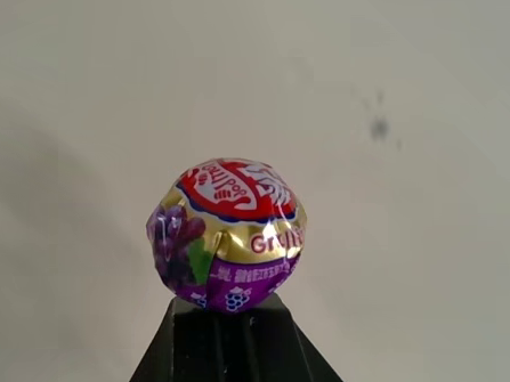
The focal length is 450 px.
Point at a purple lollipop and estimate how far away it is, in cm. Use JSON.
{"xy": [229, 235], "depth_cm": 7.2}
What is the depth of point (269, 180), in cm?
8.0
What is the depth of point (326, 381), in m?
0.07
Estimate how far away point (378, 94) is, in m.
0.18
